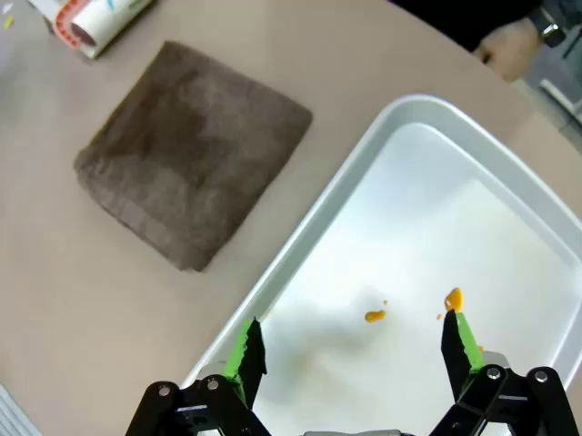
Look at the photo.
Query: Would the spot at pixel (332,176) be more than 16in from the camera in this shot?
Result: No.
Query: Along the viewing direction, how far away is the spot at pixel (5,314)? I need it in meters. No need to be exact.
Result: Maybe 0.25m.
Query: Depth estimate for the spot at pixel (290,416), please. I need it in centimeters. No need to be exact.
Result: I'd say 23cm.
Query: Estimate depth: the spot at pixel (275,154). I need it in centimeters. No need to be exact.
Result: I'd say 26cm.
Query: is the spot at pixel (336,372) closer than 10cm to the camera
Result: No.
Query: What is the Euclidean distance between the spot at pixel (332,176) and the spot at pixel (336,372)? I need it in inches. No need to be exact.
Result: Best guess: 6in.
